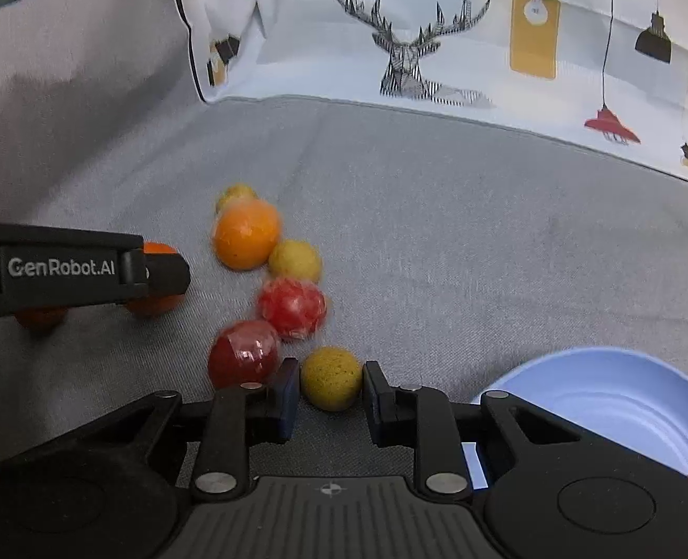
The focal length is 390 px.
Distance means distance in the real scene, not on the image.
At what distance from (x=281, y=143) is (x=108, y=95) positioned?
14.9 centimetres

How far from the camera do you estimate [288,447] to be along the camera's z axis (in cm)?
15.2

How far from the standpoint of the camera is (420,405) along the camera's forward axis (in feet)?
0.294

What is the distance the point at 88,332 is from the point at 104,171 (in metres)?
0.150

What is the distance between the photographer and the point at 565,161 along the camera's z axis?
304 millimetres

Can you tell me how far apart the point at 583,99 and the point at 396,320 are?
39.7cm

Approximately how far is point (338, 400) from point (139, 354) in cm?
10.8

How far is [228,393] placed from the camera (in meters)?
0.092

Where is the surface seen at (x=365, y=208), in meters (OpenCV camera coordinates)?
(0.014, -0.046, 0.253)

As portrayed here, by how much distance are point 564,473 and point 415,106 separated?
0.366 meters

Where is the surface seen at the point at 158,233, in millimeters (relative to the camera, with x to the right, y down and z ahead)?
(-121, -30, 234)

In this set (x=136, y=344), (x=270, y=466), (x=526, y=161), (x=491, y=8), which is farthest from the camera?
(x=491, y=8)

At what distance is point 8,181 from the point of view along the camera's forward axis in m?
0.172

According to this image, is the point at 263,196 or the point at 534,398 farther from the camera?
the point at 263,196

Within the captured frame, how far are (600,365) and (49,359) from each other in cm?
28.2

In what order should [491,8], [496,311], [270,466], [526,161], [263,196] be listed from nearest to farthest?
[270,466]
[496,311]
[263,196]
[526,161]
[491,8]

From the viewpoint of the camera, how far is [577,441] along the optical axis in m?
0.063

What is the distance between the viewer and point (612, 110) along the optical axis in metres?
0.366

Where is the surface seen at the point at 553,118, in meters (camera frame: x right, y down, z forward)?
(0.233, -0.177, 0.362)

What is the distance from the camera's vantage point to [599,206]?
263 mm

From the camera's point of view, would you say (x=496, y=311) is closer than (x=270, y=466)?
No

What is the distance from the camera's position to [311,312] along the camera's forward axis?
17.6 cm

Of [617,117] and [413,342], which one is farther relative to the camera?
[617,117]
